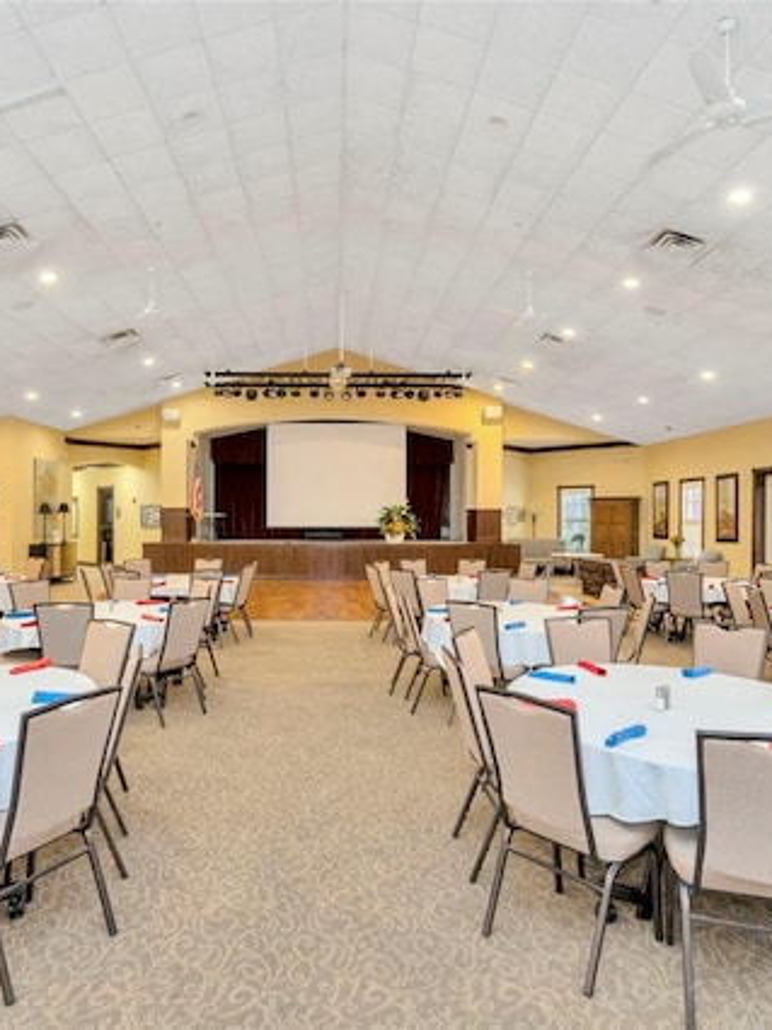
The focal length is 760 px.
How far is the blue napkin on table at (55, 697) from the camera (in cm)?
324.8
